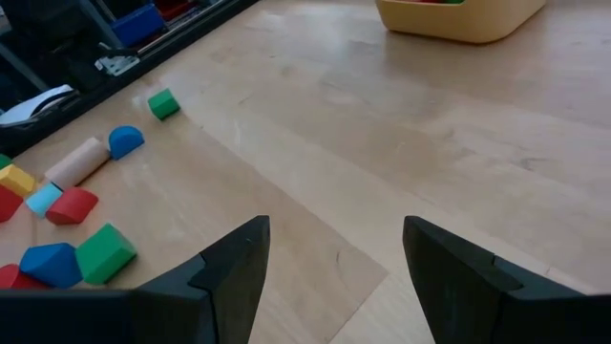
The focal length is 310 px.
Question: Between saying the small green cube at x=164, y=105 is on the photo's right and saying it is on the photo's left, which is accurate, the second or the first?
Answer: The second.

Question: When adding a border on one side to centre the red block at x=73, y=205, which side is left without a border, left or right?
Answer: Right.

